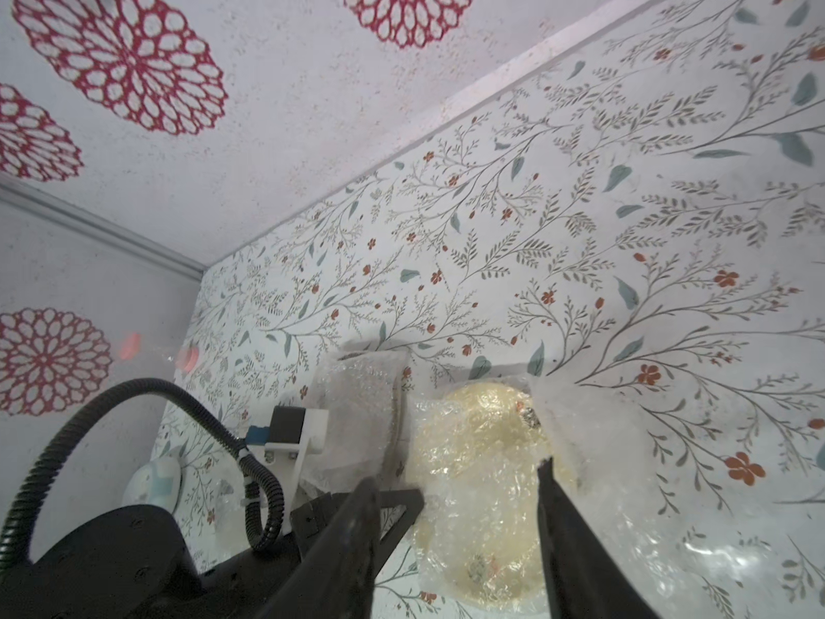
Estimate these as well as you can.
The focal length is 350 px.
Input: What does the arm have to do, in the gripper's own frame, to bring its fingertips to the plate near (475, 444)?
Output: right: 1.3 centimetres, down: 15.0 centimetres, forward: 15.7 centimetres
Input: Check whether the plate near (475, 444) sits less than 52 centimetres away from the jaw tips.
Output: yes
